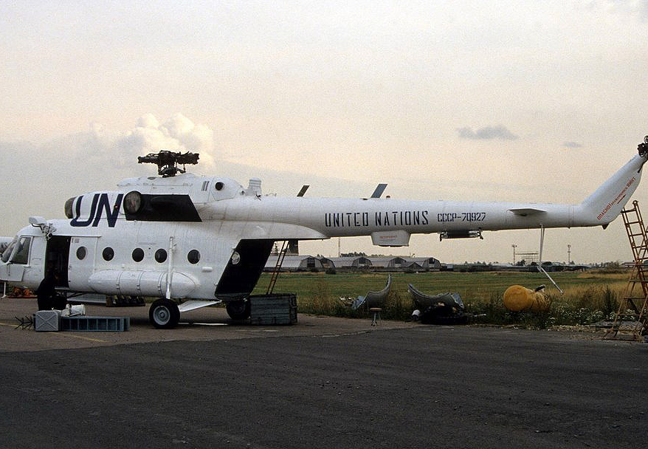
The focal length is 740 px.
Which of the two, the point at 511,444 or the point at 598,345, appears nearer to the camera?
the point at 511,444

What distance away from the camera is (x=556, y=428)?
26.0ft

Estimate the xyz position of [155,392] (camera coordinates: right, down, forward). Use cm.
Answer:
(-232, 231, 1016)

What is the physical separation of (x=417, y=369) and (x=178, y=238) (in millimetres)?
10925

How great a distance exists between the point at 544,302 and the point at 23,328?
15.2 m

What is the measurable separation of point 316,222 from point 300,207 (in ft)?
2.09

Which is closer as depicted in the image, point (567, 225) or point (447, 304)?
point (567, 225)

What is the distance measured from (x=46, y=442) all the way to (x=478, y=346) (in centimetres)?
1053

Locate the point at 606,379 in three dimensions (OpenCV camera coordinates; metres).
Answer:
(4.32, 2.37, 11.29)

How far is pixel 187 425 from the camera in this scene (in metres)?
8.08

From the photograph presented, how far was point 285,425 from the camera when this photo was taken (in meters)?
8.10

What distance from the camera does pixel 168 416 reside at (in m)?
8.59

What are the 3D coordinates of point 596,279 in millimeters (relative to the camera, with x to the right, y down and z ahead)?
(24014, 4844, 64926)

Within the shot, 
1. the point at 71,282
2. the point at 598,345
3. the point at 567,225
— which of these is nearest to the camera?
the point at 598,345

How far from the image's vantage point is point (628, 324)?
2090cm

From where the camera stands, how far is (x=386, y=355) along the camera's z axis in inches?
567

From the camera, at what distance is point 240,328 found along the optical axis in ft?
68.0

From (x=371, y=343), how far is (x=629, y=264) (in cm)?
676

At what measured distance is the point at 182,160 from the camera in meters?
22.4

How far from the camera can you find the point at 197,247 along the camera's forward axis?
69.8 feet

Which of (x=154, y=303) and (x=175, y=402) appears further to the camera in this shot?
(x=154, y=303)

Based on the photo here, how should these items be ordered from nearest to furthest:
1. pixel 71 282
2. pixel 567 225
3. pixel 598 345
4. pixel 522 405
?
pixel 522 405
pixel 598 345
pixel 567 225
pixel 71 282

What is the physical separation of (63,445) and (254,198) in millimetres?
14564
